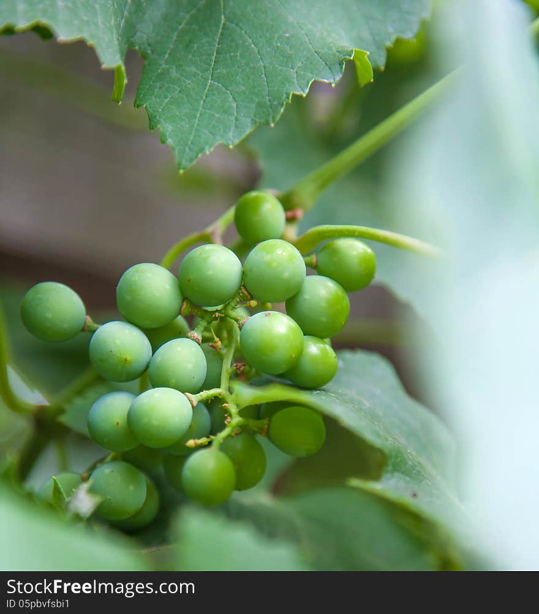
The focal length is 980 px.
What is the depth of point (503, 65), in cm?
20.3
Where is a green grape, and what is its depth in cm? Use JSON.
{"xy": [149, 295], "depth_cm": 17.8}
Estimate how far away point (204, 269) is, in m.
0.176
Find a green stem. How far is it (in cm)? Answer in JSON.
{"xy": [360, 149], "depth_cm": 23.5}
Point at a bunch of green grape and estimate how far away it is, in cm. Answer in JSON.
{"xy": [195, 360], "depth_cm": 17.4}
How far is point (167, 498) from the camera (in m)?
0.201
